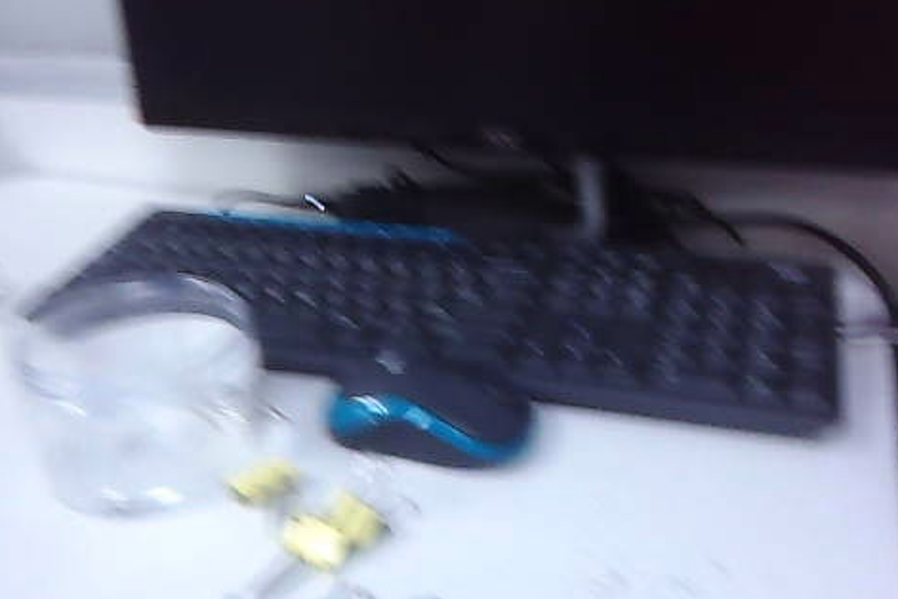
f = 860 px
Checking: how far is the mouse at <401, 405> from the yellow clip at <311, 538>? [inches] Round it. 3 in
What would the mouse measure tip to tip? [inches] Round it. 3 in
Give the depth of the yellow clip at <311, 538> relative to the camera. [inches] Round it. 13 in
